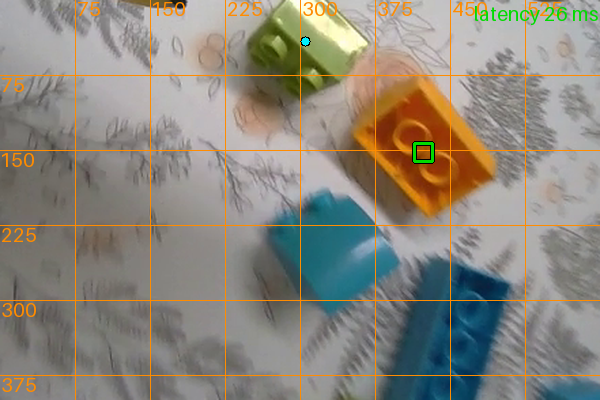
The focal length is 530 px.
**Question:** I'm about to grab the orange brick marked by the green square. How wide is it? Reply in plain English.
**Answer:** 0.034 meters

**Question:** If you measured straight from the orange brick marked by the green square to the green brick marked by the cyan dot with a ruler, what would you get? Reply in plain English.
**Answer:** Best guess: 0.061 meters.

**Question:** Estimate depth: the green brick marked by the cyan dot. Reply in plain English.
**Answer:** The camera is 0.173 meters from the green brick marked by the cyan dot.

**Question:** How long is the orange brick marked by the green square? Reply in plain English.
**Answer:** Looks like 0.050 meters.

